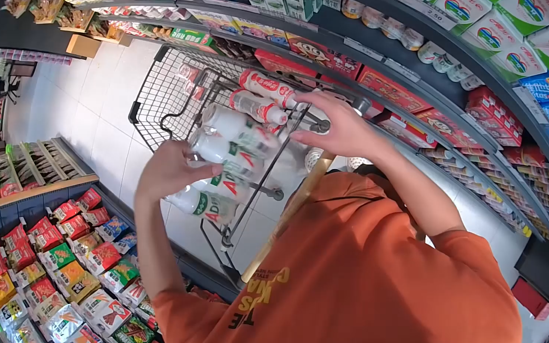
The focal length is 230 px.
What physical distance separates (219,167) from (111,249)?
1.577 meters

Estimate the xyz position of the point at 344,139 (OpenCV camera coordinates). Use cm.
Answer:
(10.0, -4.7, 31.7)

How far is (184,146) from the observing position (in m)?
0.333

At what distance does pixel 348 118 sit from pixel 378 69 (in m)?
0.401

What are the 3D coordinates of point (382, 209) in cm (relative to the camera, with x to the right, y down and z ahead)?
(19.6, 6.8, 38.1)

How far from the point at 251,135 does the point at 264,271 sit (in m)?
0.215

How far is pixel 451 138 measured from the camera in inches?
27.76

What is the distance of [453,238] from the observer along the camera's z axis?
0.929ft

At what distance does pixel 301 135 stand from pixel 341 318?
248mm

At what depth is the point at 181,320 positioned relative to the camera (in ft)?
0.833

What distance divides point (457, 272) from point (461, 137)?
710 millimetres

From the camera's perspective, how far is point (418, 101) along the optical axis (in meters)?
0.625

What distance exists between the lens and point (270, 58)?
0.944m

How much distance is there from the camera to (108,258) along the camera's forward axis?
120.4 cm

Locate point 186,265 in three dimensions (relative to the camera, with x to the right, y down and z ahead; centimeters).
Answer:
(-67.2, 69.3, 151.9)

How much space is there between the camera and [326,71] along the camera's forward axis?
0.853 metres

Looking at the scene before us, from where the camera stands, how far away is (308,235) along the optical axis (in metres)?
0.358
